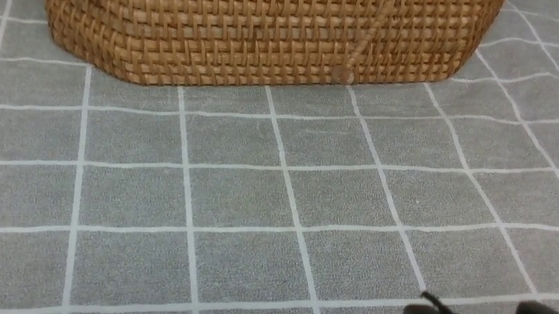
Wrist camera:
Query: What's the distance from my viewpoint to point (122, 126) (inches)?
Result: 12.0
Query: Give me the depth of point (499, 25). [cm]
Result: 45.9
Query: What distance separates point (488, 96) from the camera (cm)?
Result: 38.6
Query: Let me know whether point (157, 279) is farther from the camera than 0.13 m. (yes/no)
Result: Yes.
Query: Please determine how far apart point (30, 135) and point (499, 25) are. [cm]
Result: 33.2
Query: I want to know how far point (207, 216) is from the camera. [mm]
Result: 270
